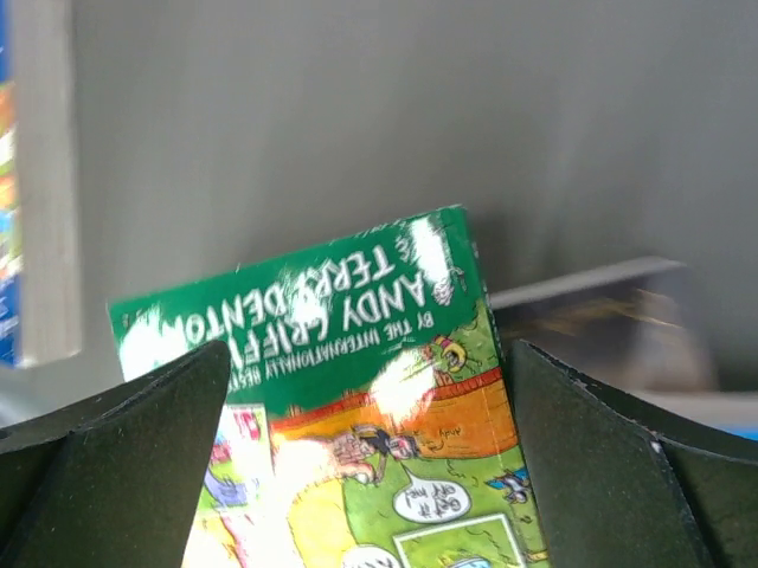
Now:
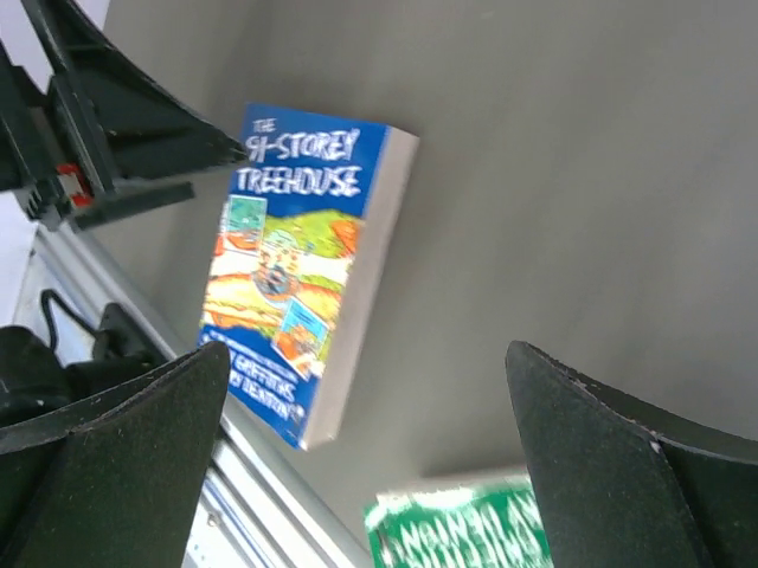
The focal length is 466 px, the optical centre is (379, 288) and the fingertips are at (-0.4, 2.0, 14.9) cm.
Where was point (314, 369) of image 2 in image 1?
[13, 271]
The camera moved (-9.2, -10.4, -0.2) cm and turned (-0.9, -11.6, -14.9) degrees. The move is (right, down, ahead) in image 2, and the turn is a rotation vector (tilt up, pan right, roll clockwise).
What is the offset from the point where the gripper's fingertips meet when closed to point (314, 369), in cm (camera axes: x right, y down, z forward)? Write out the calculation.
Match in image 1: (13, 271)
Lens distortion: small
With the camera's turn undone = (13, 271) rotated by (0.9, 11.6, 14.9) degrees = (160, 195)
Parallax in y = 195 − 369 = -174 px
Pixels from centre = 195 − 288 = -93 px
Depth = (focal length × move down − pixels from centre × move ahead) ÷ parallax = (466 × (-10.4) − (-93) × (-0.2)) ÷ (-174) = (-4846.4 − 18.6) ÷ (-174) = -4865 ÷ (-174) = 28.0 cm
Right of the camera = (x − centre x) × depth ÷ focal length = (314 − 379) × 28.0 ÷ 466 = -3.9 cm
Down from the camera = (y − centre y) × depth ÷ focal length = (369 − 288) × 28.0 ÷ 466 = 4.9 cm
Offset = (right, down, depth) − fingertips = (-3.9, 4.9, 28.0) − (-0.4, 2.0, 14.9) = (-3.5, 2.9, 13.1) cm
Is that point where the fingertips would close? no
